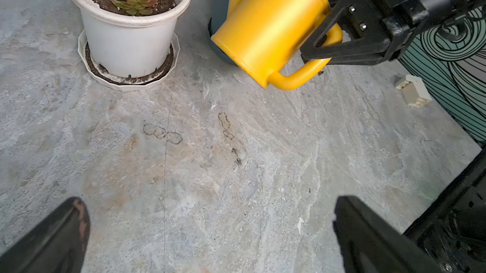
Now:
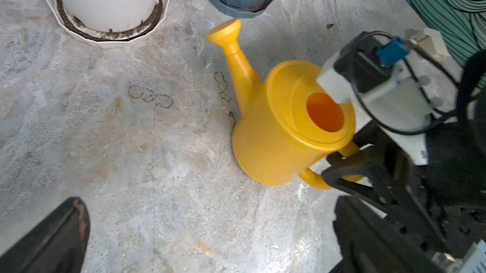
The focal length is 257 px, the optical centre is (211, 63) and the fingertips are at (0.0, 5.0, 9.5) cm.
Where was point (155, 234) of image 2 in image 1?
[165, 262]
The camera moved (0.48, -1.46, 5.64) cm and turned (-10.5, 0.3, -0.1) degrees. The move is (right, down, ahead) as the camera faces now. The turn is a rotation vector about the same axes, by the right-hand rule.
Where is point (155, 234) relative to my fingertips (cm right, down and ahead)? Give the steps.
Match in image 1: (165, 262)
Lens distortion: small
Without the rotation = (165, 262) rotated by (10.5, -0.3, 0.1) degrees = (169, 195)
Disparity in y = 195 - 234 = -39 px
Pixels from centre = 195 - 63 = 132 px
Depth = (focal length * move down - pixels from centre * move ahead) / disparity = (257 * (-1.46) - 132 * 5.64) / (-39) = (-375.22 - 744.48) / (-39) = -1119.7 / (-39) = 28.7 cm
Right of the camera ≈ -6.3 cm
Down from the camera ≈ 17.9 cm
Offset = (right, down, depth) - fingertips = (-6.3, 17.9, 28.7) - (0.0, 5.0, 9.5) = (-6.3, 12.9, 19.2) cm
Between the fingers? no
